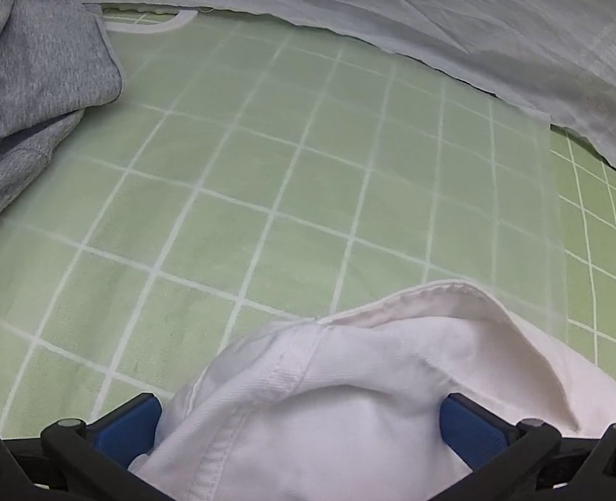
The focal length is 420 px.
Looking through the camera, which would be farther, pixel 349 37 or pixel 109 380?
pixel 349 37

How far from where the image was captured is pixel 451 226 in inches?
8.35

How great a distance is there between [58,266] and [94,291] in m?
0.023

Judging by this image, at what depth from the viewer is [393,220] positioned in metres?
0.206

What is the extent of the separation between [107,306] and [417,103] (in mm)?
220

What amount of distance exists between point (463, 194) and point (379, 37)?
0.473ft

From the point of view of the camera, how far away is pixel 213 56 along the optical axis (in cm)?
24.9

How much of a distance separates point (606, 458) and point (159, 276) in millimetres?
168

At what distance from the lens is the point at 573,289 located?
0.210 m

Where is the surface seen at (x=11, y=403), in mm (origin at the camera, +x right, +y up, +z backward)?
(-120, -58, -130)

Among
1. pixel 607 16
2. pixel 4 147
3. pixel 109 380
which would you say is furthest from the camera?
pixel 607 16

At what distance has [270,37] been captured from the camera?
0.886 feet

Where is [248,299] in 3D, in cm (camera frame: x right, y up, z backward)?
(-2.5, -2.0, -17.2)

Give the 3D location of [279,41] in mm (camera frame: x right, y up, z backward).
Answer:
(-19, 148, -270)

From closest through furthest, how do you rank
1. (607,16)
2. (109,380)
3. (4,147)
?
(109,380) < (4,147) < (607,16)

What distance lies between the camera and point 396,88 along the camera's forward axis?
264 mm

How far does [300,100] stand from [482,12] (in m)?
0.161

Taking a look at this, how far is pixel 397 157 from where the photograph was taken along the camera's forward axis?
23.0 cm

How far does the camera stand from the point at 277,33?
0.274 meters

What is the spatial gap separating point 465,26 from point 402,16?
0.048m

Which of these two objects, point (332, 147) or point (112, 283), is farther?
point (332, 147)

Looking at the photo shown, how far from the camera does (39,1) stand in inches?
8.31
